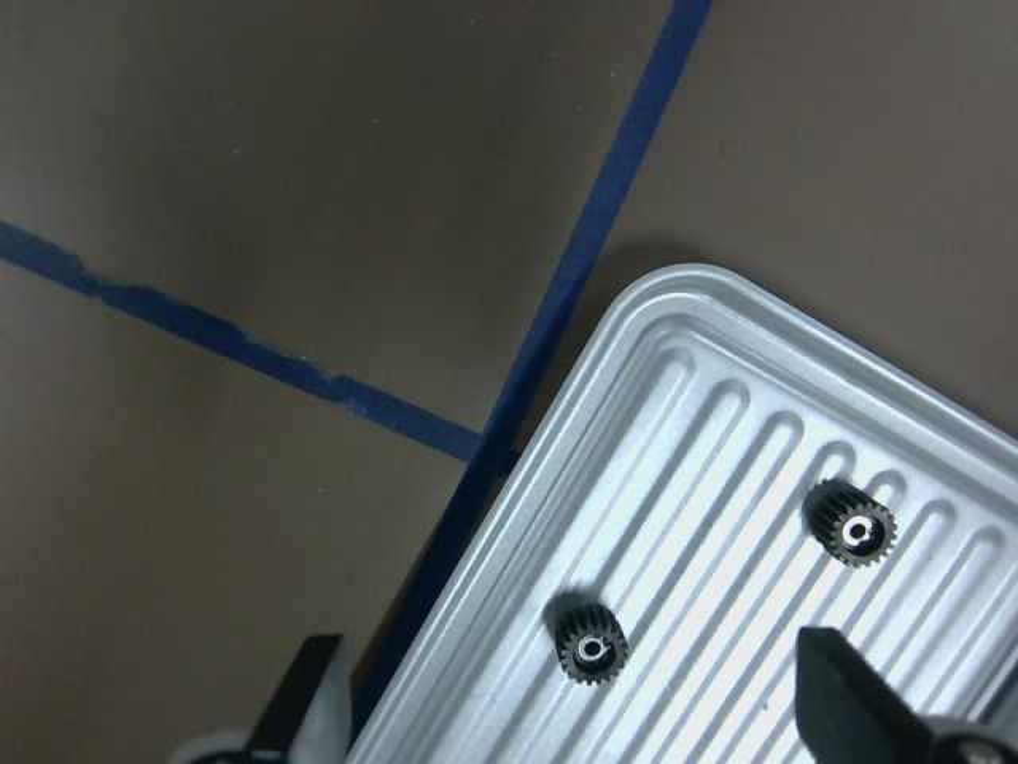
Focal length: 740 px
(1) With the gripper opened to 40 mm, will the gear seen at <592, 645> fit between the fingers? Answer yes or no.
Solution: yes
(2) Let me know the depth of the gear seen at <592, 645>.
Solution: roughly 23.0 cm
